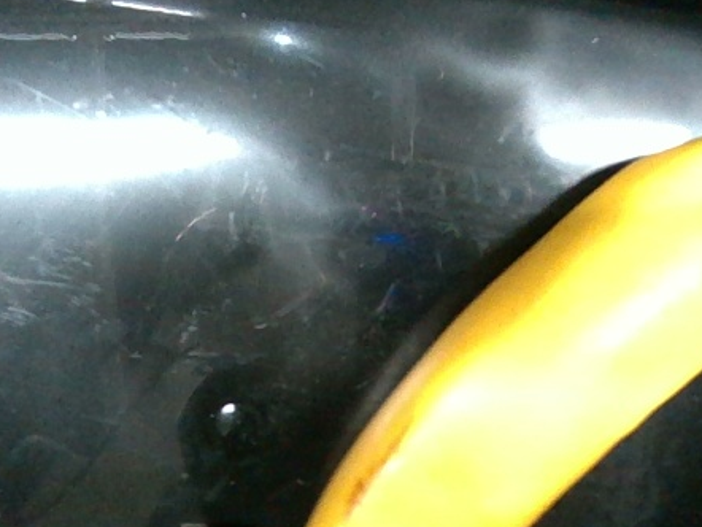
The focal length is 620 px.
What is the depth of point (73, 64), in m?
0.134
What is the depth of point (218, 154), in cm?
13.7
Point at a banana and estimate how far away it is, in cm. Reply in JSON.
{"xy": [677, 254], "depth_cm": 9.8}
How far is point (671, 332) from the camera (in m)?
0.099
